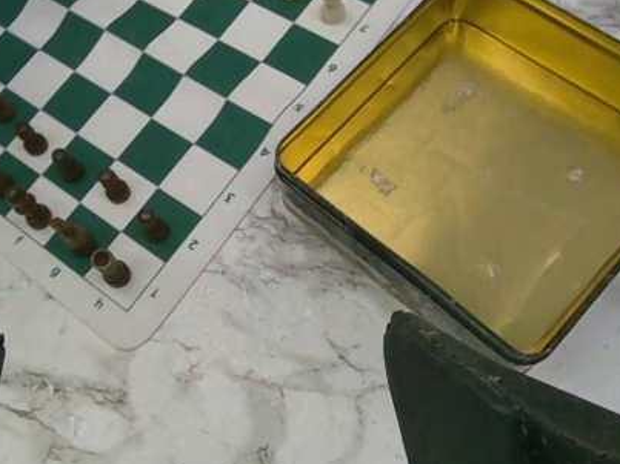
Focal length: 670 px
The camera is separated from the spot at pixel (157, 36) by 18.1 inches.
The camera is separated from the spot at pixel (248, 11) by 18.3 inches.
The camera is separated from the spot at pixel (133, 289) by 15.5 inches.
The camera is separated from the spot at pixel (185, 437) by 14.2 inches.
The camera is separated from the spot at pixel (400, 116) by 16.6 inches.
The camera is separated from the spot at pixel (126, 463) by 14.1 inches.
